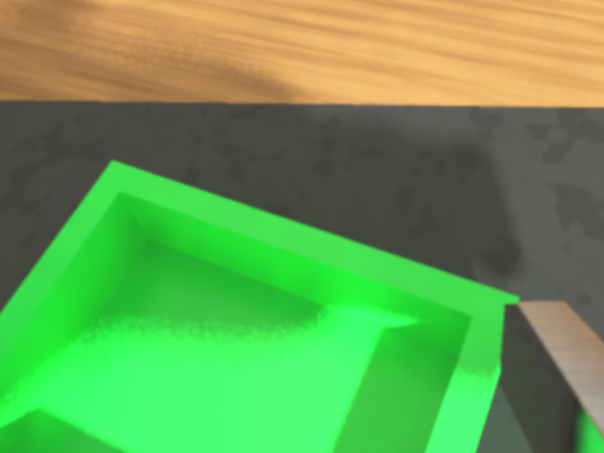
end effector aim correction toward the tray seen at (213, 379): left by 7 mm, then down by 28 mm
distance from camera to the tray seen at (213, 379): 155 mm
